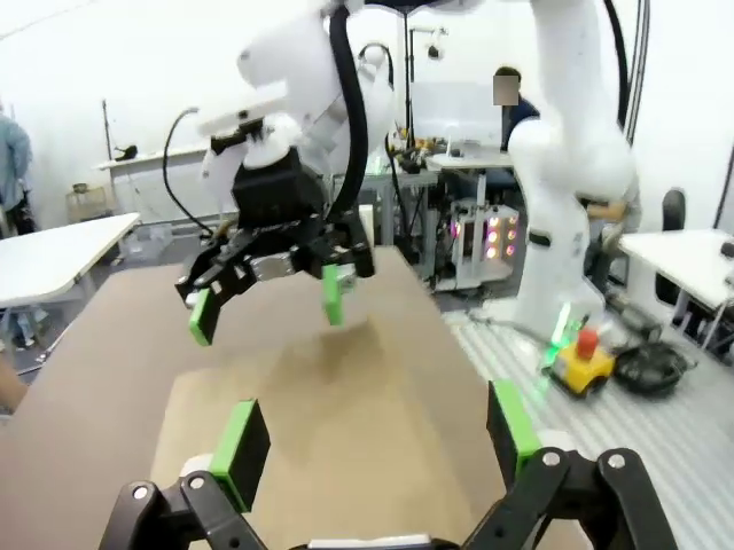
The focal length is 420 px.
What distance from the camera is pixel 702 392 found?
56.8cm

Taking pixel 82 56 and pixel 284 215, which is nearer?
pixel 284 215

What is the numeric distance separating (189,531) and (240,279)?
242 mm

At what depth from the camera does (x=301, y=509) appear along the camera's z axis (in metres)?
0.221

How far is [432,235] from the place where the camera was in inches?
101.91

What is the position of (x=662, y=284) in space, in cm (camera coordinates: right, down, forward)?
(109.6, 1.4, 127.3)

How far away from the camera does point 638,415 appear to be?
21.69 inches

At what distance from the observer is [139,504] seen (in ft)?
0.273

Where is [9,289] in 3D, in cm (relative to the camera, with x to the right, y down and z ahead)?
(-80.6, 1.9, 68.5)

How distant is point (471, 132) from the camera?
2.303 metres

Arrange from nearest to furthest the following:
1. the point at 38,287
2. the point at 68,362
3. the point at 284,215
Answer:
the point at 284,215 → the point at 68,362 → the point at 38,287

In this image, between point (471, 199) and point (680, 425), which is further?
point (471, 199)

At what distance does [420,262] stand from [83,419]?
240.1 cm

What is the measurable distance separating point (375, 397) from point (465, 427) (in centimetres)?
13.1

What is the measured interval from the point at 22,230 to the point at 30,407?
2.933 m

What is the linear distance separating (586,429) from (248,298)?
570 millimetres

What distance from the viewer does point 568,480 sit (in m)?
0.091

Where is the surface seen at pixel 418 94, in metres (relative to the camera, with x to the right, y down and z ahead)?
(0.313, -1.157, 2.387)

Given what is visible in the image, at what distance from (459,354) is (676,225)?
1259 mm

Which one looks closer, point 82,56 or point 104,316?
point 104,316

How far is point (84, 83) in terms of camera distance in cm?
300.6

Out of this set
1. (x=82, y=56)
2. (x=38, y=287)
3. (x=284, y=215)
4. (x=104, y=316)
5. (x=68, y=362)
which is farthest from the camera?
(x=82, y=56)

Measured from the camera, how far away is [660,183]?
6.885ft
